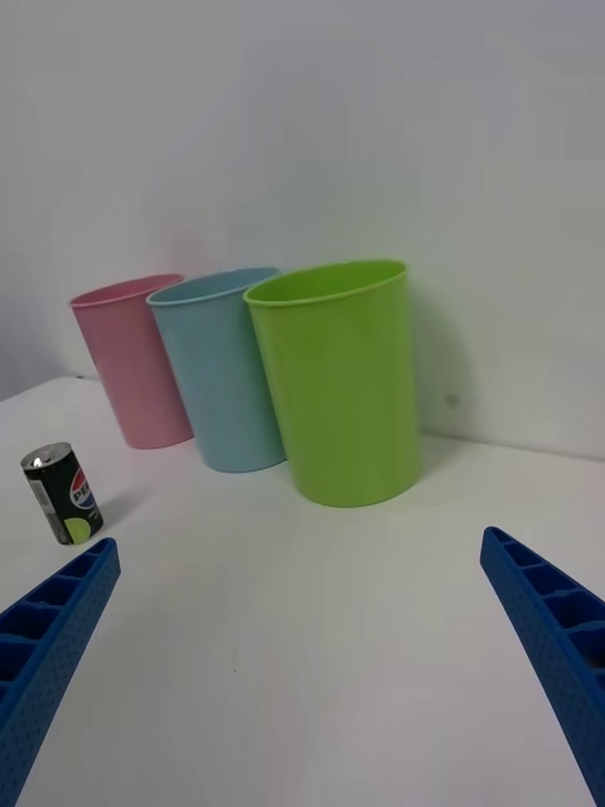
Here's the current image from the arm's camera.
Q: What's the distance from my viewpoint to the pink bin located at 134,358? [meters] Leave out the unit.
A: 0.659
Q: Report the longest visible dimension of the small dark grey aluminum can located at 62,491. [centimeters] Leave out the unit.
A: 11.3
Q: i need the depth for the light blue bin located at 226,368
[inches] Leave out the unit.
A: 21.8
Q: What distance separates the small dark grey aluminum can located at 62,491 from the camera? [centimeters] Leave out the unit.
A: 51.8
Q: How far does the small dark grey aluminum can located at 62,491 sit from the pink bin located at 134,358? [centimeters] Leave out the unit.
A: 21.0
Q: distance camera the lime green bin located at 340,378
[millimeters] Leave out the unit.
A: 450
